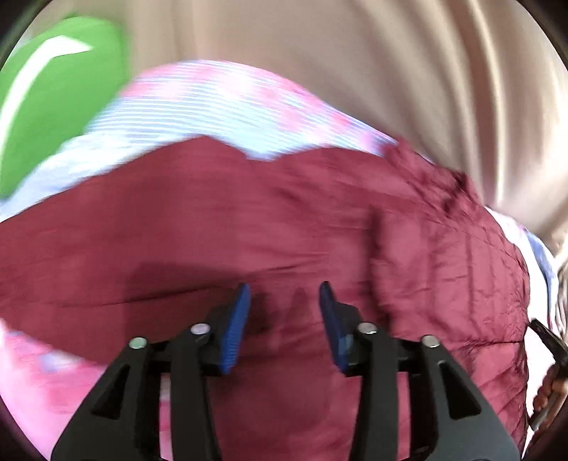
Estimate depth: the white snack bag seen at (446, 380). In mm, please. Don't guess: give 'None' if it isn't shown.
None

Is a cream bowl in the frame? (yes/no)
no

